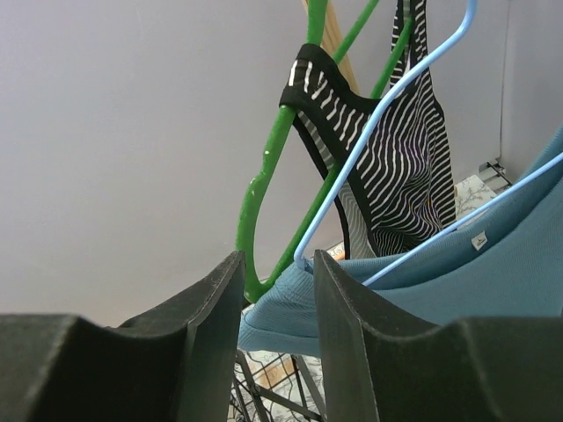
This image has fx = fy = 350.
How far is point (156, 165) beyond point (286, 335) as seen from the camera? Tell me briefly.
Compared with point (286, 335), point (156, 165) is farther from the lens by 29.3 cm.
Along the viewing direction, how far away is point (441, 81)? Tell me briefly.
Relative to the camera, point (441, 81) sits at a depth of 51.1 cm.
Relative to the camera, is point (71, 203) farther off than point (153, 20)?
Yep
